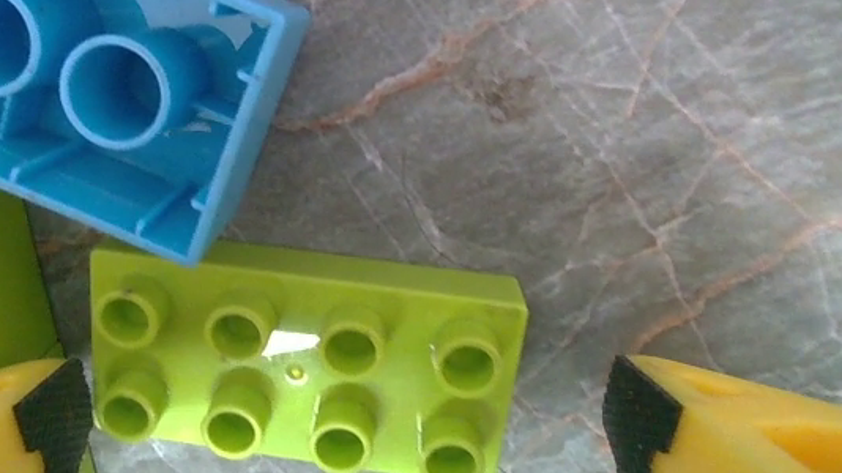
[request] Suppose the overturned long brick at x=40, y=81 got nudged directly toward the flat yellow-green plastic brick at x=305, y=387. Would it move to the right or left in the image? Return JSON.
[reply] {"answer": "right"}
[request] Which of the flat yellow-green plastic brick at x=305, y=387 or the overturned long brick at x=40, y=81 has the larger y coordinate if y increases upward in the image? Return JSON.
[reply] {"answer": "the overturned long brick"}
[request] Reading this photo left to right like a line of text, which comes first, the overturned long brick at x=40, y=81 or the flat yellow-green plastic brick at x=305, y=387? Return JSON.
[reply] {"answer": "the overturned long brick"}
